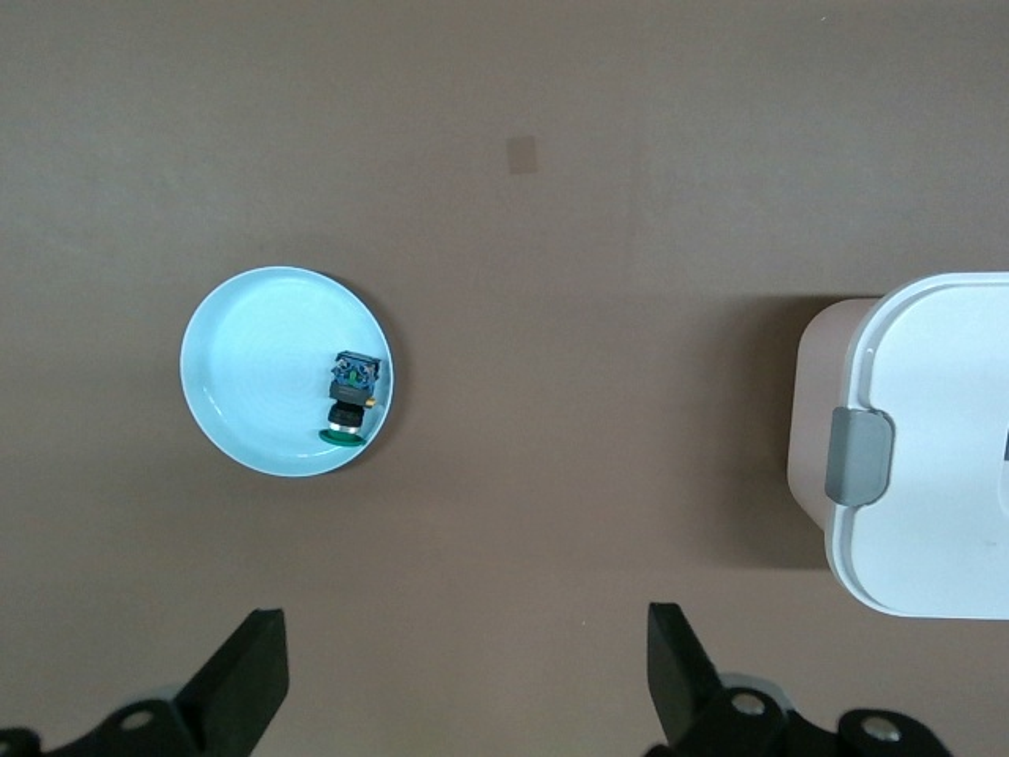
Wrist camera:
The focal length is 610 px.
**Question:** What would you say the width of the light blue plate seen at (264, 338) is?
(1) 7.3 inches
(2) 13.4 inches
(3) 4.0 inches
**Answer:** 1

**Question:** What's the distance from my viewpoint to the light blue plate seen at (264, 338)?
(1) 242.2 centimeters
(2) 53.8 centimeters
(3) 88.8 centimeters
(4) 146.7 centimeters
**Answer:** 2

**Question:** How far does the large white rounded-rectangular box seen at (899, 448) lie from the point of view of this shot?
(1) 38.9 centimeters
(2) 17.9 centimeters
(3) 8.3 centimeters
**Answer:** 1

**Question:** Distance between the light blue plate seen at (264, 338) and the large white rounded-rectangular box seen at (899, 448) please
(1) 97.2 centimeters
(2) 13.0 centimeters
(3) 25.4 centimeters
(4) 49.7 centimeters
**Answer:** 4

